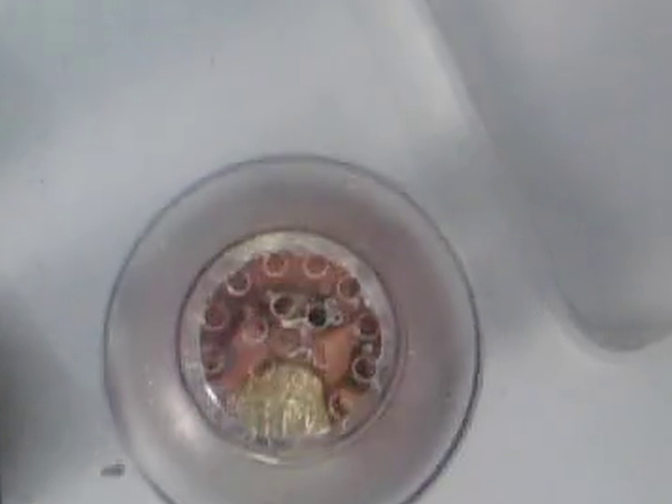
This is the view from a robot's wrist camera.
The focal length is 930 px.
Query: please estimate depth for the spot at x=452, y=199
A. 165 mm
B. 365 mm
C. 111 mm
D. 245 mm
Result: B
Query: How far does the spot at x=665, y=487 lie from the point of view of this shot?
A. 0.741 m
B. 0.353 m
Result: B
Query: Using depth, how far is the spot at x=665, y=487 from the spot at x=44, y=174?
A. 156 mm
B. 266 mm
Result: B
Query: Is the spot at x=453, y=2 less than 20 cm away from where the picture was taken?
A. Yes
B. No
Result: B
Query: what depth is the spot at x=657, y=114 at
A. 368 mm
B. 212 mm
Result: A
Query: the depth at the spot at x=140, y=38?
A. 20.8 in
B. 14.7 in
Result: B
